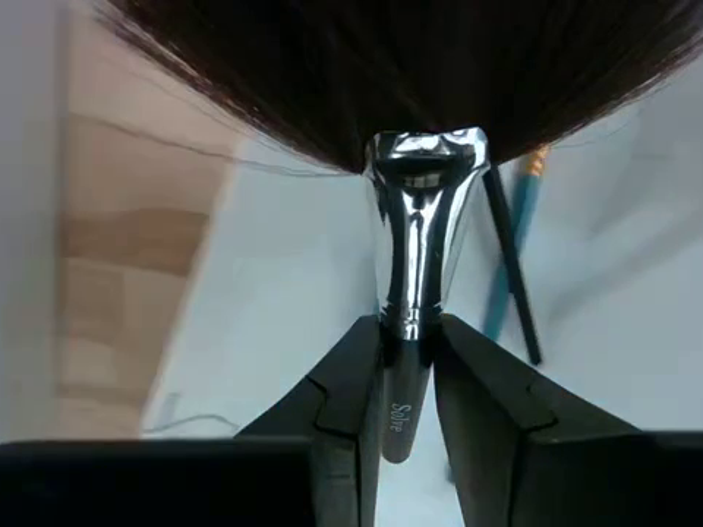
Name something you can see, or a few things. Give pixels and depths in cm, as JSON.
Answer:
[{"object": "white tray", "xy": [667, 293], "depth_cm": 18.6}, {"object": "brush", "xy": [415, 264], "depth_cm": 8.5}]

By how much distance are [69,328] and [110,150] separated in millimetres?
60

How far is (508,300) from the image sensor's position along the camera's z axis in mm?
175

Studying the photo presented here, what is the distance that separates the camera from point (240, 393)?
0.565ft

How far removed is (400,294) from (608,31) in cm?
5.4

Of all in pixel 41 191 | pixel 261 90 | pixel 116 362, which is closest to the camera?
pixel 261 90

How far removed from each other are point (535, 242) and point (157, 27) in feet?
0.47

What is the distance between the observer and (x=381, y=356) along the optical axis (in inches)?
3.40

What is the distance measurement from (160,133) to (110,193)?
0.02 m

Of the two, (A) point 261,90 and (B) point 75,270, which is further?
(B) point 75,270

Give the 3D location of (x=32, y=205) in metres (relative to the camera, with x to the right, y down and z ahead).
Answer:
(-0.094, -0.017, 0.144)

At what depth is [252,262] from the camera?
15.9 cm

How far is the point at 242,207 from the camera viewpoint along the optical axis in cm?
15.3

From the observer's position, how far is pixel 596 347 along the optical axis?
188 mm

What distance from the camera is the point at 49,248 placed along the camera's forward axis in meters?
0.15

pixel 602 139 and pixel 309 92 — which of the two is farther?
pixel 602 139

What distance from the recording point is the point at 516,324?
0.18m

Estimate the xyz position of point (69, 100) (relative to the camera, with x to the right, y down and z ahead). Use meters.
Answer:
(-0.079, -0.046, 0.137)
